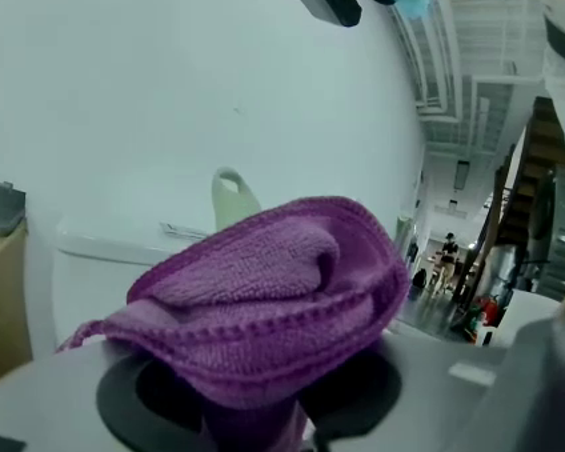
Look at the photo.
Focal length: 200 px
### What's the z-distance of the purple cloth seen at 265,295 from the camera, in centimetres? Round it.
7 centimetres

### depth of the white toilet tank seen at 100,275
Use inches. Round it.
7 inches

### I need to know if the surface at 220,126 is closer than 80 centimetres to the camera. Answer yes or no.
Yes

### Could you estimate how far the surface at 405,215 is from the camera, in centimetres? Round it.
210 centimetres

